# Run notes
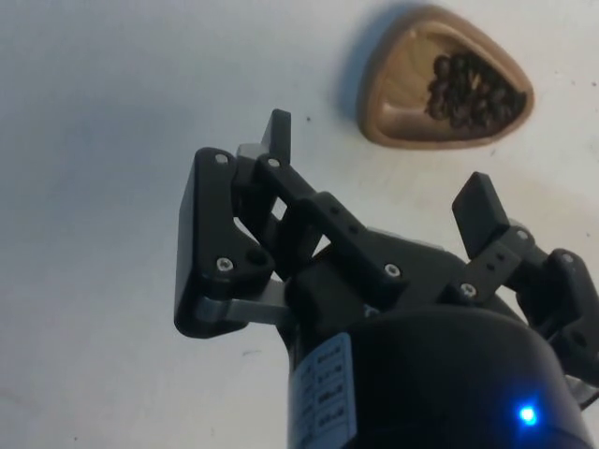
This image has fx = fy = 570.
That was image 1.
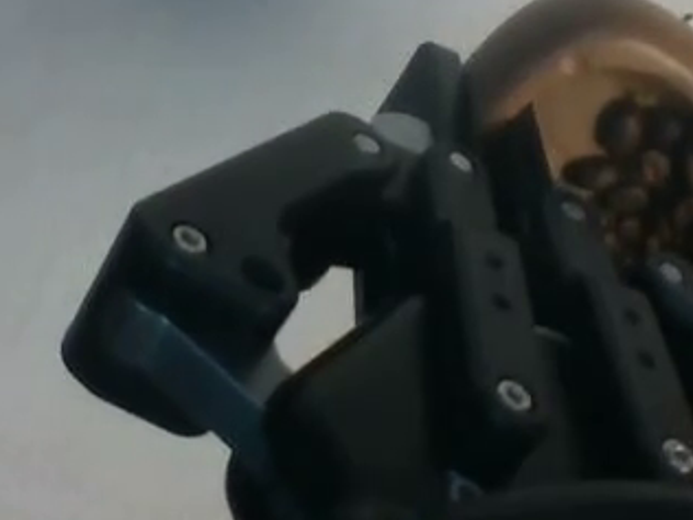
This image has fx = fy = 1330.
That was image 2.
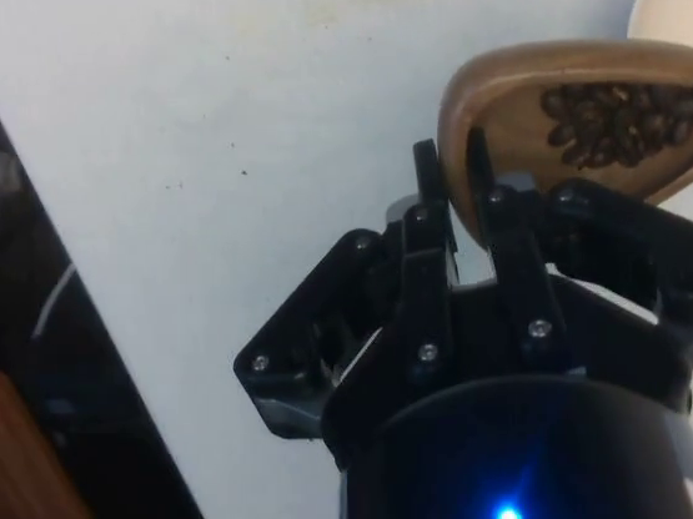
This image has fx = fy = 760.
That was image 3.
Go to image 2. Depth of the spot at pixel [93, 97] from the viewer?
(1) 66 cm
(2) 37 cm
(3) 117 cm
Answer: (2) 37 cm
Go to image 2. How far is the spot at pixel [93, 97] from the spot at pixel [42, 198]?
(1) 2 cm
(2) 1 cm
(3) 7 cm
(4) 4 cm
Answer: (4) 4 cm
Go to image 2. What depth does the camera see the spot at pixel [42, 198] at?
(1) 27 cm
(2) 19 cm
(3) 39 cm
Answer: (3) 39 cm
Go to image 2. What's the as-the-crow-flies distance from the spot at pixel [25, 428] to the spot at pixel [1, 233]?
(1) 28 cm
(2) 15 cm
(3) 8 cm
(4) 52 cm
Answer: (3) 8 cm
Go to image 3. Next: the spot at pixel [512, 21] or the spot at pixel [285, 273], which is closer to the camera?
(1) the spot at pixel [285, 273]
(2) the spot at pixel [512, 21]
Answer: (2) the spot at pixel [512, 21]
